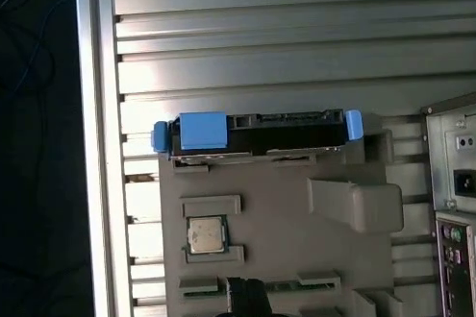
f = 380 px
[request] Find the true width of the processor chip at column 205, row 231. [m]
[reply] Best guess: 0.034 m.
